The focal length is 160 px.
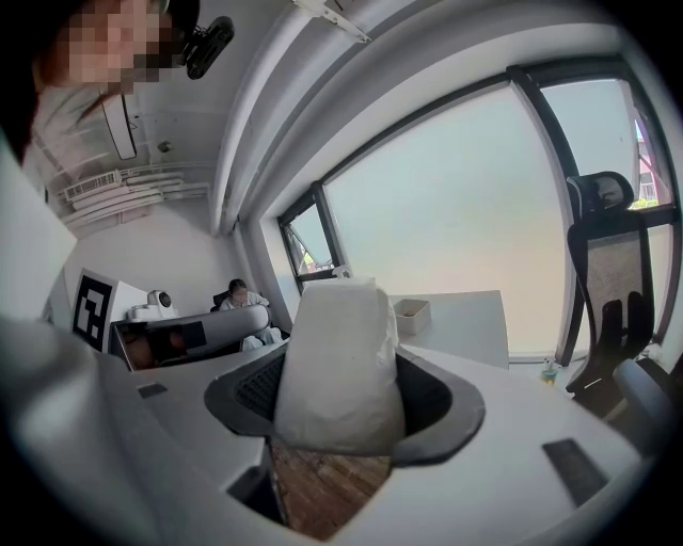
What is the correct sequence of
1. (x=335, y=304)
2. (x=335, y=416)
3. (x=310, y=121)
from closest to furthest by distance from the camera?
(x=335, y=416) → (x=335, y=304) → (x=310, y=121)

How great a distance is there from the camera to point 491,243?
0.707 m

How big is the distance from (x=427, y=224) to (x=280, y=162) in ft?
4.247

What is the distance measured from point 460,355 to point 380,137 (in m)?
1.220

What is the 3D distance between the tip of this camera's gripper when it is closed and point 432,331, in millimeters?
488

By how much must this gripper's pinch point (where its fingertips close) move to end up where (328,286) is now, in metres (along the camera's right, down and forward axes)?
(-0.004, -0.041, 0.009)

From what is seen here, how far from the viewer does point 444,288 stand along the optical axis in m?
0.972

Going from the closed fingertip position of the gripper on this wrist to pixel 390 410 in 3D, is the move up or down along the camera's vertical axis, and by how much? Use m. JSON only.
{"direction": "down", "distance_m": 0.024}

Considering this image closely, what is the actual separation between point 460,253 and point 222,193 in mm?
2004

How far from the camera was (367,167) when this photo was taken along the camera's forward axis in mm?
1086

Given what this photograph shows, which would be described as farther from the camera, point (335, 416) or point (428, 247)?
point (428, 247)

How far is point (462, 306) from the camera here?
0.529m

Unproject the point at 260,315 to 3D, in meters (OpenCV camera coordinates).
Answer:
(-0.075, 0.042, 0.134)

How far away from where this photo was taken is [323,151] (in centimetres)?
93.3

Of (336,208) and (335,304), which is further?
(336,208)

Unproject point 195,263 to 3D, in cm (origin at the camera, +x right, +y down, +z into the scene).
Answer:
(-226.2, -7.9, 196.3)

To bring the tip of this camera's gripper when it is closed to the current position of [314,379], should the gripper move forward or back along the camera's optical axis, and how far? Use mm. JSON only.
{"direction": "back", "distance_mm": 27}

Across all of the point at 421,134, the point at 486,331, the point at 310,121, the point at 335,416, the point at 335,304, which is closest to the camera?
the point at 335,416

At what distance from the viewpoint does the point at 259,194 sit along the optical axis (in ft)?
5.399

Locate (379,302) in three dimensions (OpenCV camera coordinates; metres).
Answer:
(0.023, 0.022, 0.103)

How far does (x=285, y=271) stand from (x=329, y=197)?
3.642 ft

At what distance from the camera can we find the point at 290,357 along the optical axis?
0.086 metres

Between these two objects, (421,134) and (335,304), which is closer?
(335,304)

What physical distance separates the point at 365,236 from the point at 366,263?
0.238 m

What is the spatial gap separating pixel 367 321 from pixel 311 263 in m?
2.009

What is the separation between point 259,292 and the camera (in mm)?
2395

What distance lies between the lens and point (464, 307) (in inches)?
20.28
